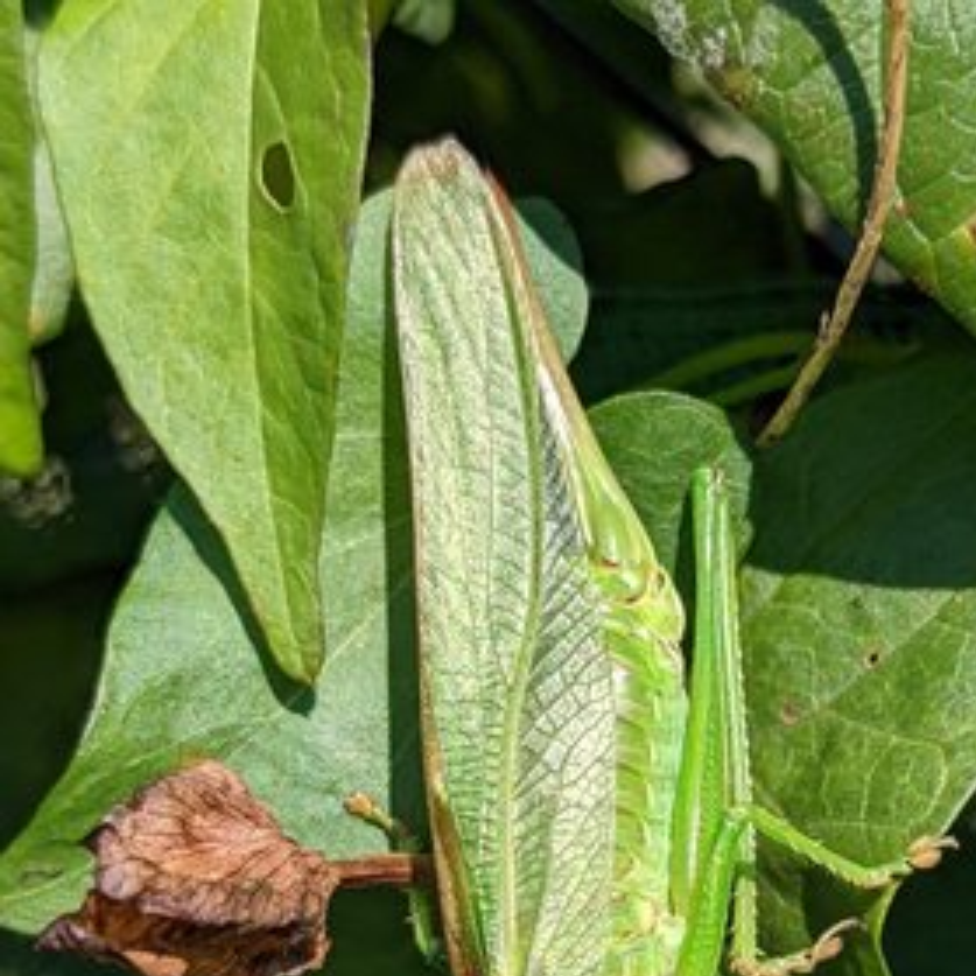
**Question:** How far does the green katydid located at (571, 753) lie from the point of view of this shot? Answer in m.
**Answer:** 0.195 meters

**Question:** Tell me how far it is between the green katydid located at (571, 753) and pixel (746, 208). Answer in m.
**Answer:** 0.036 meters

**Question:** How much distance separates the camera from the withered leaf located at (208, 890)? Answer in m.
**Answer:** 0.179 meters

